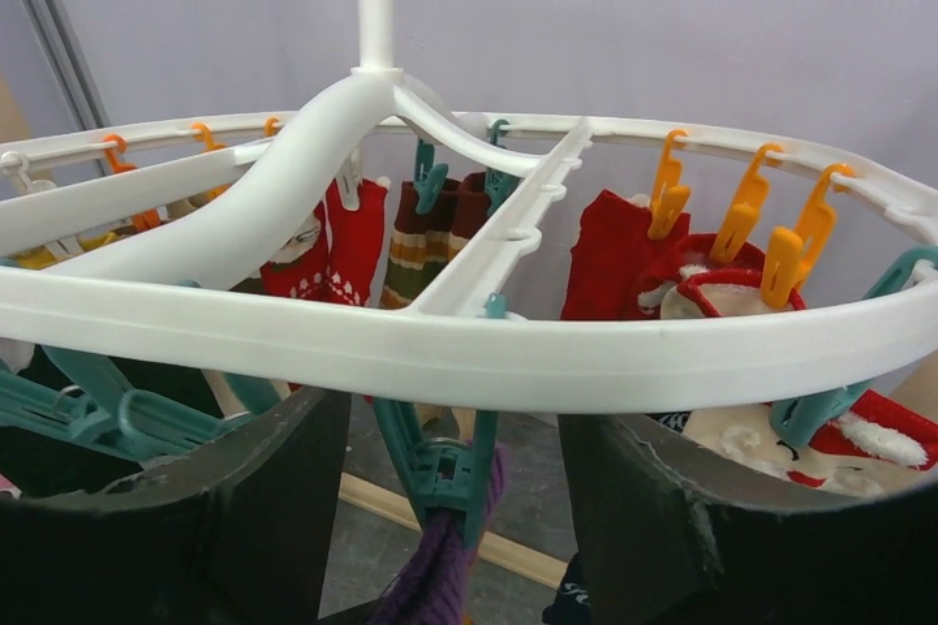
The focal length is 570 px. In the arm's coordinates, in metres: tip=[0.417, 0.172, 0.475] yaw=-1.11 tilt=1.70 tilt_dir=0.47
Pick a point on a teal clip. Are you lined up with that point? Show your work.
Teal clip: pixel (443, 468)
Where the gripper would land if lowered vertically: (452, 377)
Offset right in the picture ≈ -0.001 m
Offset up in the picture ≈ -0.013 m
Picture right, in the arm's axes = (cos(yaw), sin(yaw)) = (cos(-1.11), sin(-1.11)) = (0.445, -0.896)
Picture up, in the arm's axes = (-sin(yaw), cos(yaw)) = (0.896, 0.445)
Move = offset right × picture right + offset up × picture up = -0.001 × (0.445, -0.896) + (-0.013) × (0.896, 0.445) = (-0.012, -0.005) m
New position = tip + move = (0.417, 0.172) + (-0.012, -0.005) = (0.405, 0.167) m
Length of the move = √((-0.012)² + (-0.005)²) = 0.013 m
Lined up (within 0.02 m)? 0.013 < 0.02, so yes
